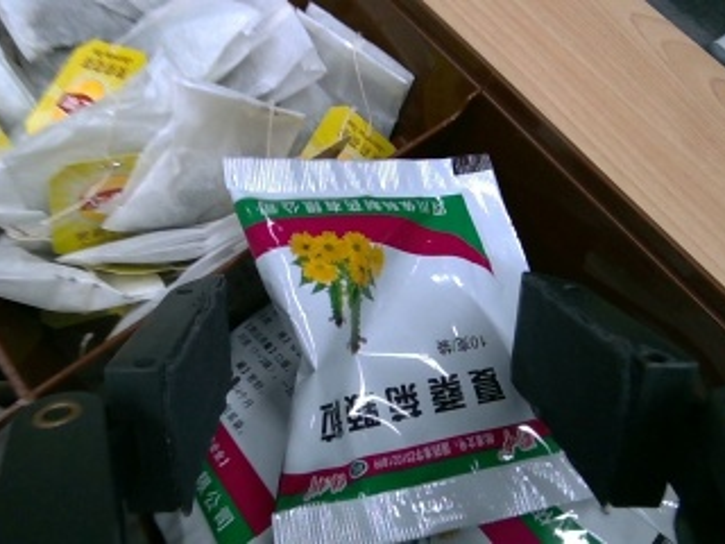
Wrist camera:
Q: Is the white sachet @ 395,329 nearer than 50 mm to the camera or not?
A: no
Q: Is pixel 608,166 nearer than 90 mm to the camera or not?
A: no
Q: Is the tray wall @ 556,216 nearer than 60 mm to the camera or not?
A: no
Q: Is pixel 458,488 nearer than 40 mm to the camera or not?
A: no
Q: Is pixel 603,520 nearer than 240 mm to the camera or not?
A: yes
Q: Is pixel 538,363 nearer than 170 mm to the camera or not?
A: yes
